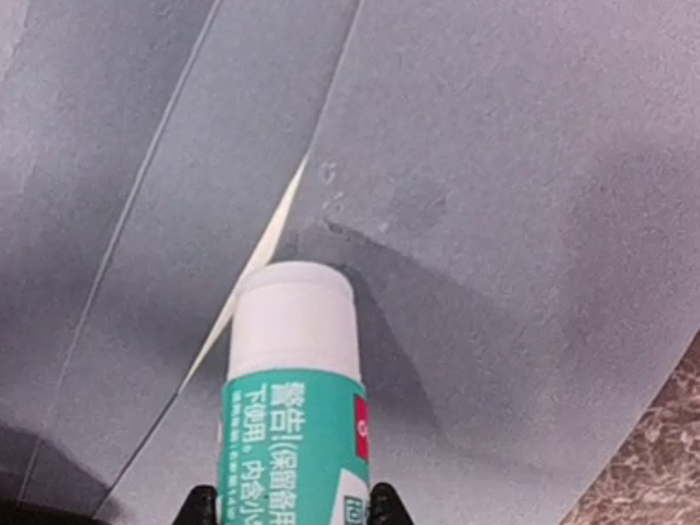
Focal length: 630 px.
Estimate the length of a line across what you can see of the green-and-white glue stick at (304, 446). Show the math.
Physical span ≈ 2.2 cm
Endpoints: (221, 446), (369, 446)
Apparent span = 369 - 221 = 148 px
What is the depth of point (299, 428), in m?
0.084
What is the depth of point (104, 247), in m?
0.119
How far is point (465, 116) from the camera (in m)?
0.105
